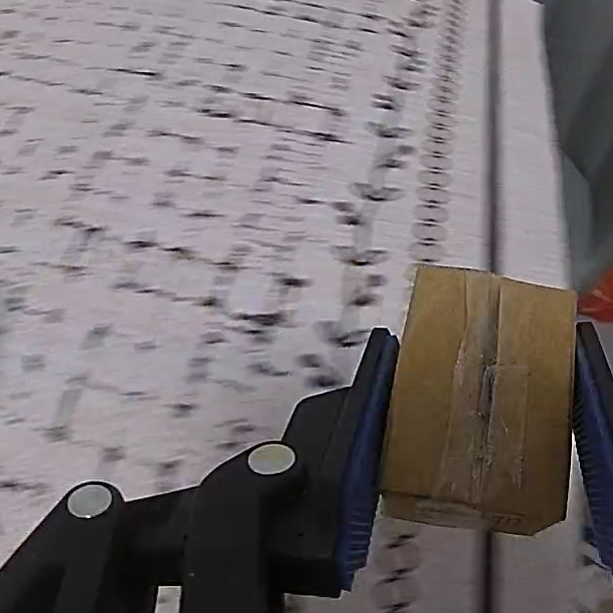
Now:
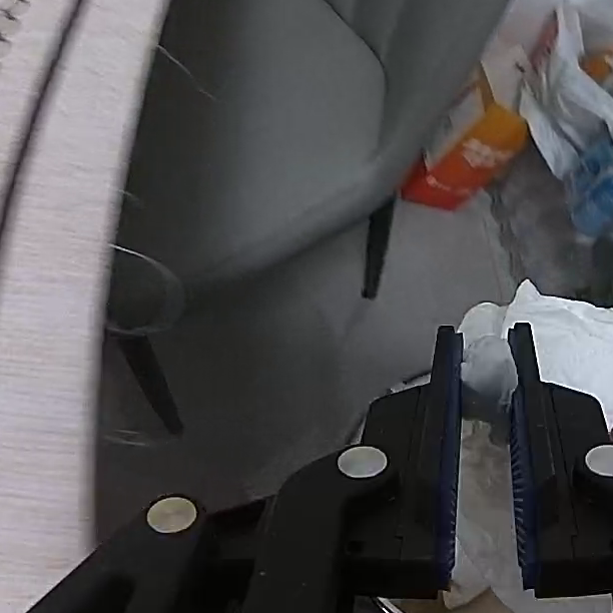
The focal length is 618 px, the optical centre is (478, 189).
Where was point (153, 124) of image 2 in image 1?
hidden
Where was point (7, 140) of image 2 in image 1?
[477, 184]
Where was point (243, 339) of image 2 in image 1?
hidden
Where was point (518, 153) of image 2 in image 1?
out of view
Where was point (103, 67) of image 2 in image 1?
[529, 151]
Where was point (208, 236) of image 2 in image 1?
hidden
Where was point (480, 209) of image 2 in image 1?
out of view
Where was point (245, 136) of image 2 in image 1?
hidden
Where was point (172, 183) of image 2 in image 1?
hidden
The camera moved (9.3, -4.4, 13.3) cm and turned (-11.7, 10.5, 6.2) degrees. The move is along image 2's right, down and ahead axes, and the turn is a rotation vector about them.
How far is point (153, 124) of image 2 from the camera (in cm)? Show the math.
In image 1: hidden, so can't triangulate
Depth by eye ≈ 52.2 cm
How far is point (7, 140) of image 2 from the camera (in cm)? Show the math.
In image 1: (477, 184)
Lens distortion: too large to triangulate
Depth by eye ≈ 15.4 cm
